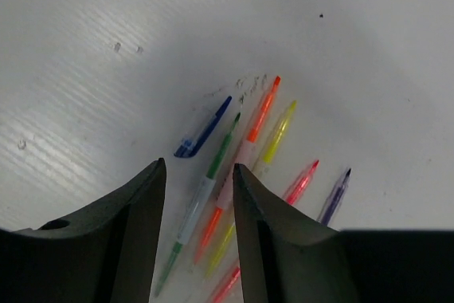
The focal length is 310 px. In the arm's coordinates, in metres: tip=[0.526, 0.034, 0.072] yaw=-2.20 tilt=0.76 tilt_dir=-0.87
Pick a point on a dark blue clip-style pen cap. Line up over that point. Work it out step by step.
Dark blue clip-style pen cap: at (203, 128)
Going straight down, the gripper lands at: (184, 147)
Error right in the picture ~ 0.012 m
Error up in the picture ~ 0.012 m
Picture right, in the arm's axes = (cos(yaw), sin(yaw)) = (cos(-2.20), sin(-2.20)) = (-0.589, -0.808)
Picture up, in the arm's axes = (-sin(yaw), cos(yaw)) = (0.808, -0.589)
Move = error right * picture right + error up * picture up = 0.012 * (-0.589, -0.808) + 0.012 * (0.808, -0.589) = (0.003, -0.017) m
Goal = tip + move = (0.526, 0.034) + (0.003, -0.017) = (0.529, 0.017) m
Distance to move = sqrt(0.003**2 + (-0.017)**2) = 0.017 m
Already lined up (within 0.02 m)? 0.017 < 0.02, so yes
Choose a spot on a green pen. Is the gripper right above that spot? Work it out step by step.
Green pen: at (222, 150)
Going straight down, the gripper lands at: (184, 147)
Error right in the picture ~ 0.025 m
Error up in the picture ~ -0.002 m
Picture right, in the arm's axes = (cos(yaw), sin(yaw)) = (cos(-2.20), sin(-2.20)) = (-0.589, -0.808)
Picture up, in the arm's axes = (-sin(yaw), cos(yaw)) = (0.808, -0.589)
Move = error right * picture right + error up * picture up = 0.025 * (-0.589, -0.808) + (-0.002) * (0.808, -0.589) = (-0.016, -0.019) m
Goal = tip + move = (0.526, 0.034) + (-0.016, -0.019) = (0.510, 0.015) m
Distance to move = sqrt((-0.016)**2 + (-0.019)**2) = 0.025 m
Lined up (within 0.02 m)? 0.025 >= 0.02, so no
